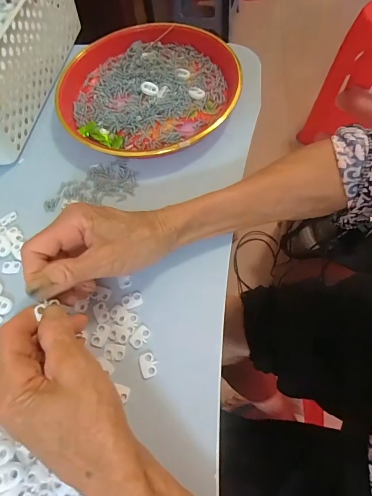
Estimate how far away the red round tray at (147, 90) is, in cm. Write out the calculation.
Edges: (55, 91), (240, 90)
Actual size: about 22.7 cm
Size in the image = sqrt((240 - 55)^2 + (91 - 90)^2) = 185 px
Focal length: about 340 px
Distance = focal length * actual size / size in the image = 340 * 22.7 / 185 = 41.7 cm
